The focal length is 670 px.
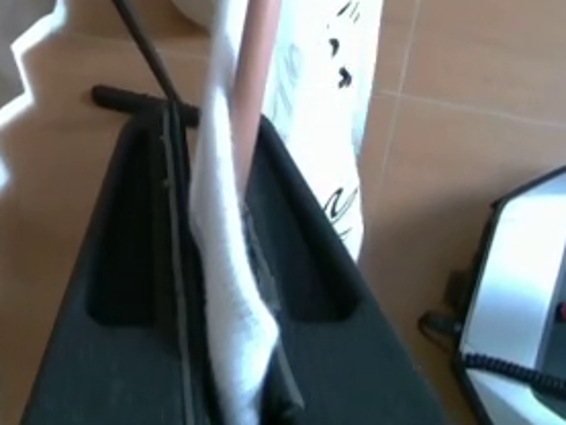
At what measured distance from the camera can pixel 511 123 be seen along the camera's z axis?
4.375 feet

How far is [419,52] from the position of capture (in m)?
1.372

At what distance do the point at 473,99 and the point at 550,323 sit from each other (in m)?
0.489

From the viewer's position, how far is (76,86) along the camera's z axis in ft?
4.540

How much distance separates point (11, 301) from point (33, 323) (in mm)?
70

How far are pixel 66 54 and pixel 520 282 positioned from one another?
3.292ft

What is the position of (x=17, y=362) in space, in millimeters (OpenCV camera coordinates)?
(-535, 307, 1279)

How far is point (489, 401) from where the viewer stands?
41.39 inches

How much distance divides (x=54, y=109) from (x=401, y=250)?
0.774 m

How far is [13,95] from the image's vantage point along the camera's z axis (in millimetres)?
1377

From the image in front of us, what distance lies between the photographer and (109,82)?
1.381 meters

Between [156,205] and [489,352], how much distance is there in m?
0.983

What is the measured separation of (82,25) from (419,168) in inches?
30.98

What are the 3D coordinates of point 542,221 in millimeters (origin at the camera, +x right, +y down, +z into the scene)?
(365, 9, 1048)

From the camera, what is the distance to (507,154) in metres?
1.323

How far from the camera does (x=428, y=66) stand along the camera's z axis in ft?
4.482

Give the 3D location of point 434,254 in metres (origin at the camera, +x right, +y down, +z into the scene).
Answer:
(0.265, 0.073, 1.291)

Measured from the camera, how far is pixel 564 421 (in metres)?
1.032
